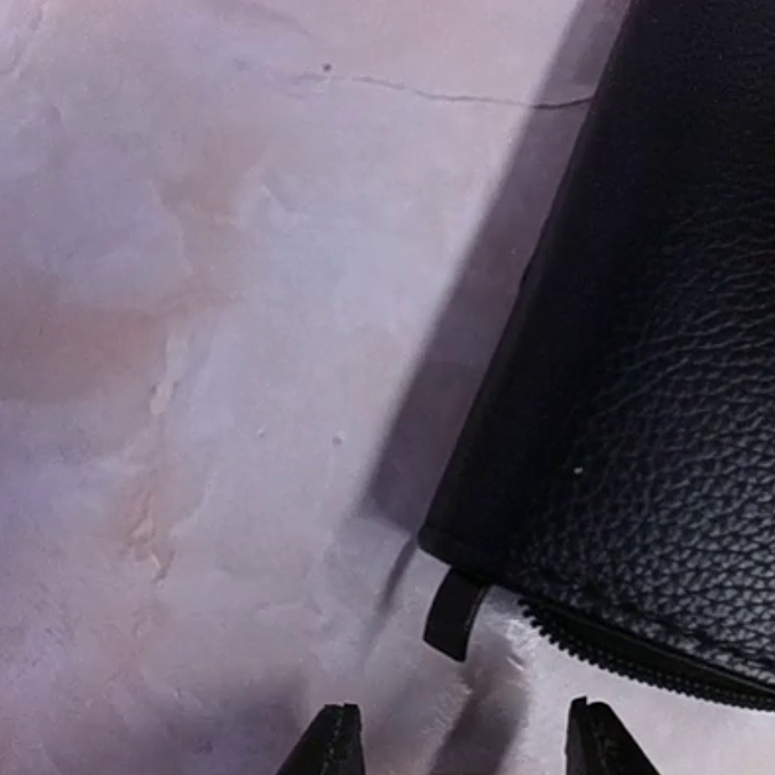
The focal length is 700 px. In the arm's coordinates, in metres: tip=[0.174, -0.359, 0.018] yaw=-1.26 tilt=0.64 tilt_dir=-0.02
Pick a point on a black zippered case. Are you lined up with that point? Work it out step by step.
Black zippered case: at (744, 469)
Where the gripper would land if it went straight down: (445, 709)
Gap right in the image ≈ 0.038 m
Gap up in the image ≈ 0.038 m
Image right, in the arm's axes = (cos(yaw), sin(yaw)) = (cos(-1.26), sin(-1.26)) = (0.306, -0.952)
Image up, in the arm's axes = (-sin(yaw), cos(yaw)) = (0.952, 0.306)
Move = gap right × image right + gap up × image up = 0.038 × (0.306, -0.952) + 0.038 × (0.952, 0.306) = (0.048, -0.025) m
New position = tip + move = (0.174, -0.359) + (0.048, -0.025) = (0.222, -0.384) m
Distance to move = √(0.048² + (-0.025)²) = 0.054 m
Lined up (within 0.02 m)? 0.054 ≥ 0.02, so no
